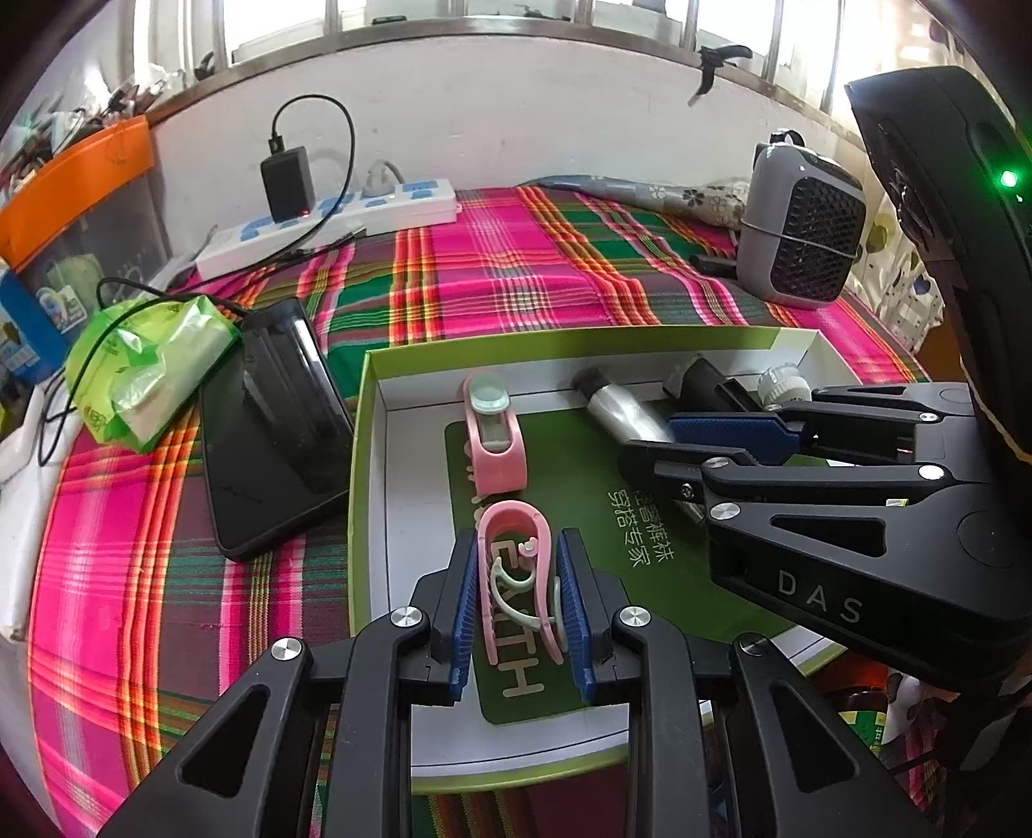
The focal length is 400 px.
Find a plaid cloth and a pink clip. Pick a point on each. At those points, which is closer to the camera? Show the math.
Plaid cloth: pixel (514, 254), depth: about 27.1 cm
Pink clip: pixel (500, 472), depth: about 13.3 cm
Depths: 13.3 < 27.1
Closer to the camera: pink clip
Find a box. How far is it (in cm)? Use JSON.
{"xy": [410, 481], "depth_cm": 14.8}
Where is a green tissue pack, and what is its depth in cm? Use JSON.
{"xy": [188, 338], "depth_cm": 14.7}
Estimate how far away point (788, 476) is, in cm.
7.9
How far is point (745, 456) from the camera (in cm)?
10.0
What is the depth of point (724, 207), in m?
0.33
